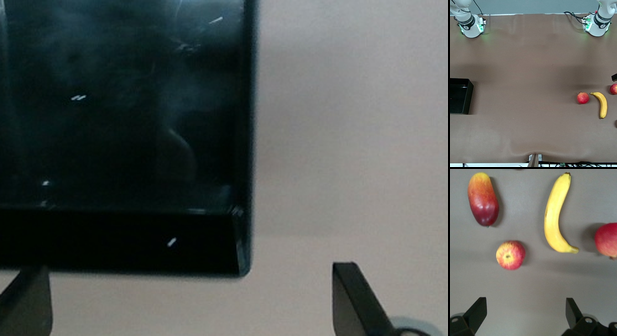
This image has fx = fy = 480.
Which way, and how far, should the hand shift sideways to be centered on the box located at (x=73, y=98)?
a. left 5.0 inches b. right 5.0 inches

a

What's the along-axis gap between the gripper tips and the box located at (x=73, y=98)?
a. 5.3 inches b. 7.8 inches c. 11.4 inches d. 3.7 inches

c

